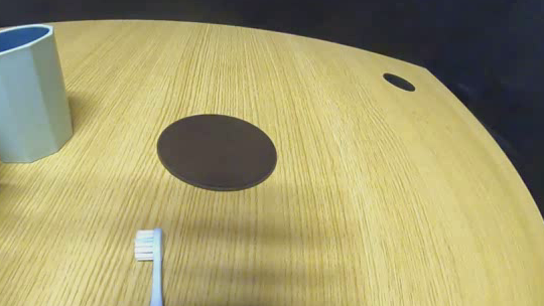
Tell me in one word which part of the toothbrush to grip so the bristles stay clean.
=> handle
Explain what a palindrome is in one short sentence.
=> A palindrome is a word or phrase that reads the same forwards and backwards.
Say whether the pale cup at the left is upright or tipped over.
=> upright
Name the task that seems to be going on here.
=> tidying items on a table
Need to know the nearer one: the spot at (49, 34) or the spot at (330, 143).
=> The spot at (49, 34)
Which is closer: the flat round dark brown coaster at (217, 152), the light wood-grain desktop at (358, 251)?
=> The light wood-grain desktop
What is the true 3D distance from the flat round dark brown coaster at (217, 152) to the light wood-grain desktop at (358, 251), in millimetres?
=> About 121 mm
